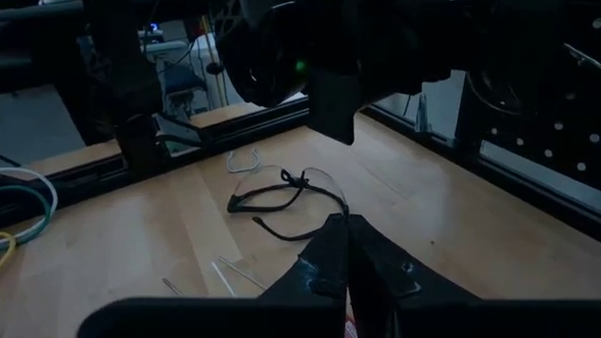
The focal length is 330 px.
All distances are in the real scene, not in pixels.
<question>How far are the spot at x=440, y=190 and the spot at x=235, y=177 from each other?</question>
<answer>10.6 inches</answer>
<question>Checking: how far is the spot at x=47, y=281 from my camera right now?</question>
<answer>13.7 inches</answer>
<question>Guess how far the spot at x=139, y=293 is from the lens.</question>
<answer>12.6 inches</answer>
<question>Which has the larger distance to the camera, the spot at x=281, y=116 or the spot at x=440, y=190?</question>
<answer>the spot at x=281, y=116</answer>
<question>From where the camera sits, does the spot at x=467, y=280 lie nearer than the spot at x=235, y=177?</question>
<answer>yep</answer>
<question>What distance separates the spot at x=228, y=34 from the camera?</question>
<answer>9.7 inches</answer>
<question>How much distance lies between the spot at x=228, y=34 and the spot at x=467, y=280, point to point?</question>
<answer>11.3 inches</answer>
